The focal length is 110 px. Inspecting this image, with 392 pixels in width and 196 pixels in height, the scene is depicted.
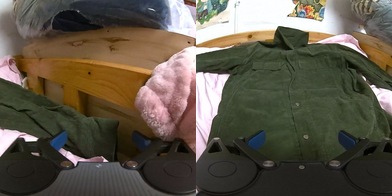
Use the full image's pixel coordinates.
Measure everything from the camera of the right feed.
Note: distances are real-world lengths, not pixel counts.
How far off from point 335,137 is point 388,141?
17.7 cm

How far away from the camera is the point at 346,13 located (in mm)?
582

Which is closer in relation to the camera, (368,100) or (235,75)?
(368,100)

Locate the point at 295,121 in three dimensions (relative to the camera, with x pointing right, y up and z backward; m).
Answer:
(0.005, -0.061, -0.286)

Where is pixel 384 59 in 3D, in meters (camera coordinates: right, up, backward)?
(0.477, 0.217, -0.428)

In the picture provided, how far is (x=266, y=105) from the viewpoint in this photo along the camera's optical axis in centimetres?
32.3

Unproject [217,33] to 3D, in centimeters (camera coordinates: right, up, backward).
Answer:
(-47.5, 39.9, -48.3)

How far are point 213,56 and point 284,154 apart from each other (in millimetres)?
470

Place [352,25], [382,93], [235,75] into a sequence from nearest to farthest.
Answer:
[382,93] → [235,75] → [352,25]

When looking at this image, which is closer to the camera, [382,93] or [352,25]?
[382,93]

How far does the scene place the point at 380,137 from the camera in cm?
22.9

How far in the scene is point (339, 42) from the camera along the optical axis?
581 millimetres

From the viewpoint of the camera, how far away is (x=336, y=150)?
0.211 meters

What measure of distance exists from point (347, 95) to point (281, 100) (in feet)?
0.765

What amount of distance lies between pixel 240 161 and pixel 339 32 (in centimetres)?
88.0

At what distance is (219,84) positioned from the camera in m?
0.374

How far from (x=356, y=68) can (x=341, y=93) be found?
0.154m

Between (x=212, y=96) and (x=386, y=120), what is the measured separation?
0.576 metres

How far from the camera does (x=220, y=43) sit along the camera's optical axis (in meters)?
0.479

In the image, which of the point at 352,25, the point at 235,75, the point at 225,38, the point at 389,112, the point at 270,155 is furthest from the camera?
the point at 352,25

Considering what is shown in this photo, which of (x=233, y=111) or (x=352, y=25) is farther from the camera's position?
(x=352, y=25)

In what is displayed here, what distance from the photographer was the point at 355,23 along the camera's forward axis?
0.635m

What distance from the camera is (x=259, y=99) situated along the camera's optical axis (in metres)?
0.335
